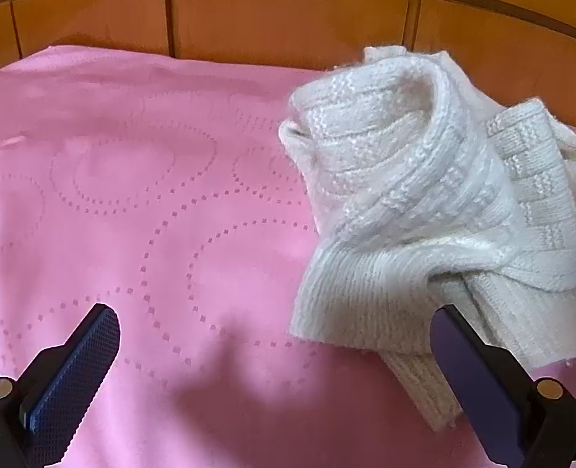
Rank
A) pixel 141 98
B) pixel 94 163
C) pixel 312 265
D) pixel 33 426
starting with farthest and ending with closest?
pixel 141 98 → pixel 94 163 → pixel 312 265 → pixel 33 426

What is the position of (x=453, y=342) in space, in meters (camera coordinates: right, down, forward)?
(0.047, 0.031, 0.098)

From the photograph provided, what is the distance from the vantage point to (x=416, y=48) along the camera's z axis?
554 millimetres

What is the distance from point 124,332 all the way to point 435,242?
18.6 centimetres

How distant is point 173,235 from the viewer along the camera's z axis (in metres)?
0.27

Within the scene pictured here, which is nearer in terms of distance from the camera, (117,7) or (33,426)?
(33,426)

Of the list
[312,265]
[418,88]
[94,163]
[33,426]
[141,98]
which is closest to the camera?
[33,426]

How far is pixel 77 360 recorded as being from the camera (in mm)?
83

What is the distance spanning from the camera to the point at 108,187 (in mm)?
304

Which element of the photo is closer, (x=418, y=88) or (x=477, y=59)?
(x=418, y=88)

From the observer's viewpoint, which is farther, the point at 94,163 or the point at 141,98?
the point at 141,98

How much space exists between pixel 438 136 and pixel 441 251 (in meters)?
0.07

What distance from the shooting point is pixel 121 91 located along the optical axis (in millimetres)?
458

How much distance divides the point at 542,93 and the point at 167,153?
638 millimetres

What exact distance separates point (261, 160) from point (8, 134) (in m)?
0.32

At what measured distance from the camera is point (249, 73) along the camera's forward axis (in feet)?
1.74

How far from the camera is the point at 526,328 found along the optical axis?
7.38 inches

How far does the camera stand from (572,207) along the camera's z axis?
0.19m

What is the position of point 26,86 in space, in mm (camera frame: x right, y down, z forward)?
(-425, -233, 479)

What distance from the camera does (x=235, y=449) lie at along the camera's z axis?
0.17m

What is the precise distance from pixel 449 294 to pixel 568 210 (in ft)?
0.31

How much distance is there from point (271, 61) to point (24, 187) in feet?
1.52

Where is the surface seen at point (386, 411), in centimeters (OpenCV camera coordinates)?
(5.4, 9.9, 18.9)
